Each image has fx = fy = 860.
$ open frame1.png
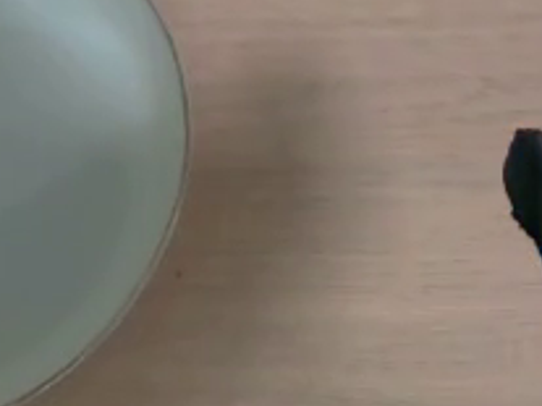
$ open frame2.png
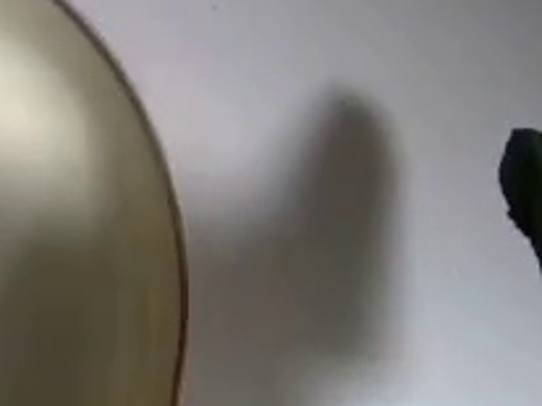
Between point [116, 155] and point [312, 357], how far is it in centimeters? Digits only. 5.3
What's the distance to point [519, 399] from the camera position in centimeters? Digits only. 16.8
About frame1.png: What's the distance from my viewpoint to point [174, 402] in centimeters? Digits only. 18.7
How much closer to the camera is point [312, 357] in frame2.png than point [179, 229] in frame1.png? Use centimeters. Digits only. 3.4
